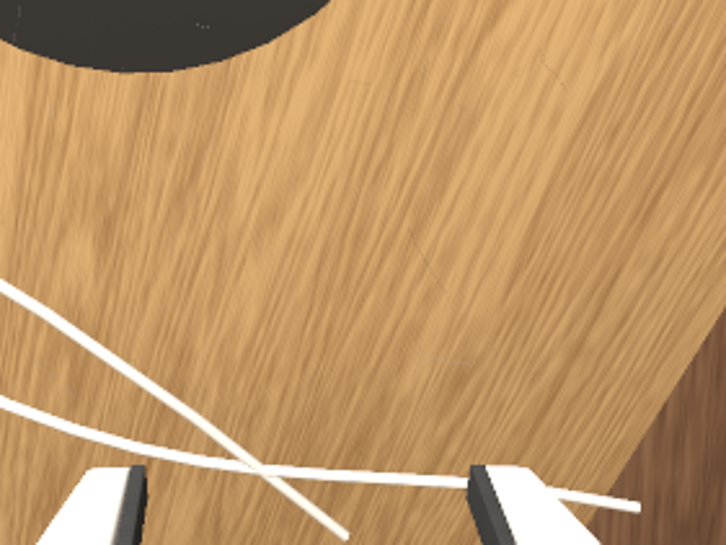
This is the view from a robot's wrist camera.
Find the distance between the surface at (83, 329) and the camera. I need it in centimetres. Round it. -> The surface at (83, 329) sits about 20 centimetres away.
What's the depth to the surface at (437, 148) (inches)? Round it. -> Looks like 7 inches.
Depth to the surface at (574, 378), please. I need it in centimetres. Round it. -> Maybe 23 centimetres.
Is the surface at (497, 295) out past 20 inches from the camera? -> No
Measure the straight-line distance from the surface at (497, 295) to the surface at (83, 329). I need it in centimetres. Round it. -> Close to 11 centimetres.
